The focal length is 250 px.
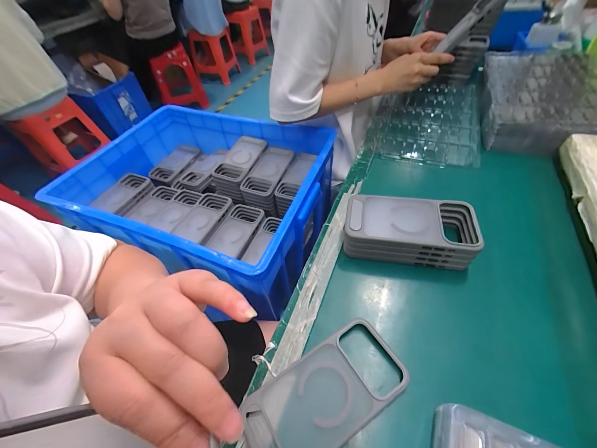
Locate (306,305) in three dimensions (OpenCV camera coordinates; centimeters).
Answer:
(1.1, 10.7, 33.0)

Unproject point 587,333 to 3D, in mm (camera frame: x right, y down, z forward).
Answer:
(309, 117, 270)

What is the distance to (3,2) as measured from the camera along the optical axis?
109.5 centimetres

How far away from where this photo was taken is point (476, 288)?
320 mm

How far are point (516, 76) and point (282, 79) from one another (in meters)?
0.517

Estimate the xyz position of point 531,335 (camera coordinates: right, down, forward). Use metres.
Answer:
(0.256, 0.122, 0.279)

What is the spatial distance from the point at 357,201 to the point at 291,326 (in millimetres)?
198

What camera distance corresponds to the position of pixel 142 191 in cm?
64.9

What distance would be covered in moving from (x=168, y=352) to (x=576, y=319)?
0.408 m

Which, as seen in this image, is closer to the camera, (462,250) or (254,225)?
(462,250)

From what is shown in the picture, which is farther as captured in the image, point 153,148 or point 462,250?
point 153,148

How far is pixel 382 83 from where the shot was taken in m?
0.551

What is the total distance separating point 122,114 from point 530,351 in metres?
2.458

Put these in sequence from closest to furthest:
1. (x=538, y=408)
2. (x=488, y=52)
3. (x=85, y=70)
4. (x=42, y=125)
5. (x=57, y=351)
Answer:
(x=57, y=351) < (x=538, y=408) < (x=488, y=52) < (x=42, y=125) < (x=85, y=70)

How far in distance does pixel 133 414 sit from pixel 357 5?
2.716 feet

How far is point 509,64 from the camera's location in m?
0.597

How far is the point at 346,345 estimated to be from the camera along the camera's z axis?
0.293 m

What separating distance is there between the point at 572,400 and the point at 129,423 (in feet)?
1.185

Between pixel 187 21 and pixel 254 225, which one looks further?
pixel 187 21

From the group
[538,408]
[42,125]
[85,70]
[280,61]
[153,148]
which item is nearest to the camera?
[538,408]

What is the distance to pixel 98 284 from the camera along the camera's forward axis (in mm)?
266

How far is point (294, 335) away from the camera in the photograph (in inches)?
12.07

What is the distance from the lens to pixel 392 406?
9.93 inches
